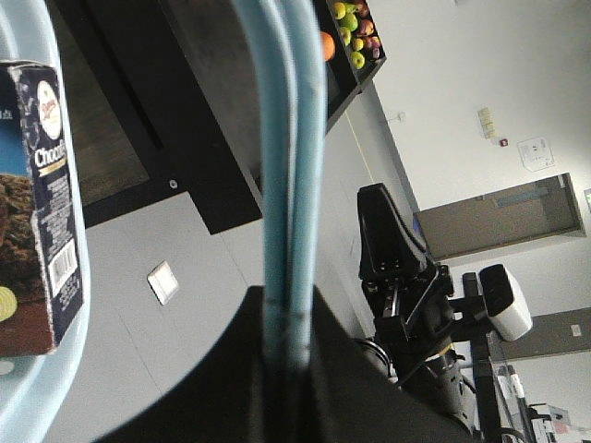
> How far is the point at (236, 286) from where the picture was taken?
Approximately 186.1 centimeters.
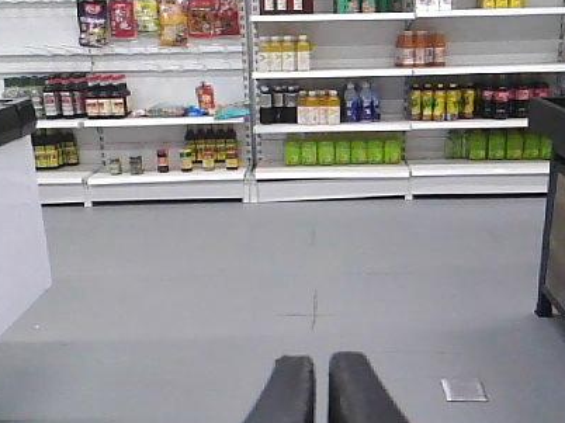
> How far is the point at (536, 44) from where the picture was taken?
Approximately 401.9 centimeters.
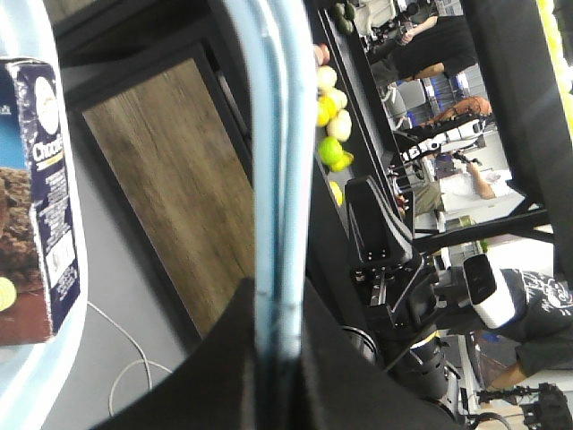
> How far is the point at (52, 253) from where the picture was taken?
Approximately 21.0 centimeters.
